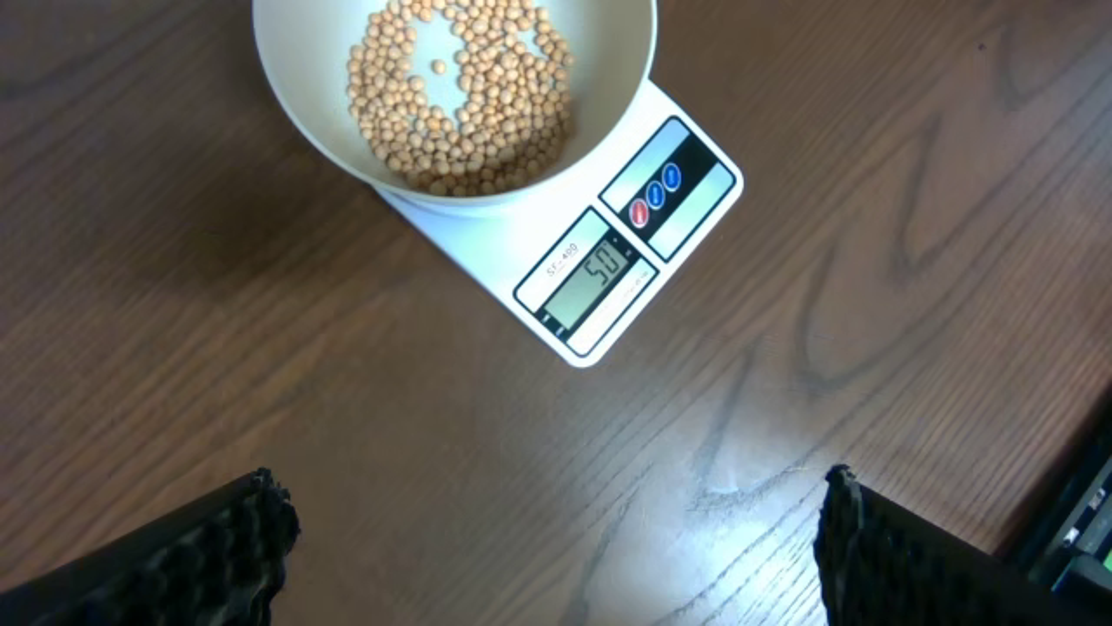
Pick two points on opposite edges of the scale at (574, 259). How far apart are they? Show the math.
Real span ≈ 15.0 cm
Opposite edges: (482, 283), (656, 88)
Apparent span = √((656 − 482)² + (283 − 88)²) = 261 px
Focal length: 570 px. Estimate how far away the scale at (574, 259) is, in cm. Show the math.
Depth = focal length × real span / apparent span = 570 × 15.0 / 261 = 32.8 cm
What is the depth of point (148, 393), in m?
0.307
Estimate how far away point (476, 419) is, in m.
0.322
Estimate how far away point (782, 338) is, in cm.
34.3
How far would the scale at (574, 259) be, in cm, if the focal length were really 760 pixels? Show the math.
Depth = focal length × real span / apparent span = 760 × 15.0 / 261 = 43.7 cm
